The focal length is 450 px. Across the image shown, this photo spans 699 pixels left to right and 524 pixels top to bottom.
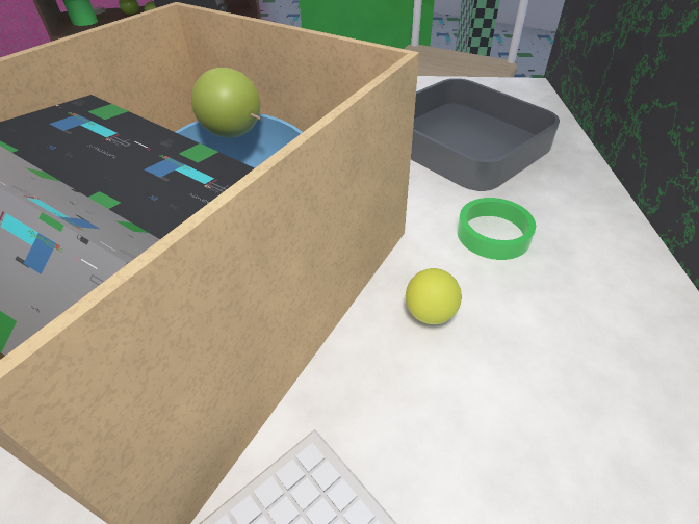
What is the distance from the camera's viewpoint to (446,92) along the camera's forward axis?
808 millimetres

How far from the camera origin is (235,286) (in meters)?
0.29

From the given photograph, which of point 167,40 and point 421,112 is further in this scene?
point 421,112

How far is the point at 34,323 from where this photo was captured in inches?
9.76

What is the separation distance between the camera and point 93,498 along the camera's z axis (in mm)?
243

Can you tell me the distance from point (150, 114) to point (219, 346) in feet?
1.19

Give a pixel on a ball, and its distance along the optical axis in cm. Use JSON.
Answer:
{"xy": [433, 296], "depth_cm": 42.7}

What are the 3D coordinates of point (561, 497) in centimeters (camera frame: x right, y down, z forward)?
(16.5, 18.3, 34.0)

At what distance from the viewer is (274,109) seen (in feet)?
1.78

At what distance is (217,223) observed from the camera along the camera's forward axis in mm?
254

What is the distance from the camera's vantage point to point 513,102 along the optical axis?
2.441 ft

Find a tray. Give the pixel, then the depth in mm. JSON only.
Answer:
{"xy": [477, 133], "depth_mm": 746}

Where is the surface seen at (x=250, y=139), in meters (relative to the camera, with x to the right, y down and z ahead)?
(-0.101, -0.126, 0.478)

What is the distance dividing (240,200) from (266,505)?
0.22 meters

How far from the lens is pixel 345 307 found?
0.47 meters

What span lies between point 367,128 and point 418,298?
0.17 meters

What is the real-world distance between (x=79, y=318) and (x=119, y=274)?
2.6 centimetres

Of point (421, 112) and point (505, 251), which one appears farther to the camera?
point (421, 112)

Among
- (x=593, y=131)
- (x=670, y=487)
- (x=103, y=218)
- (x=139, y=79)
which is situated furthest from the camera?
(x=593, y=131)
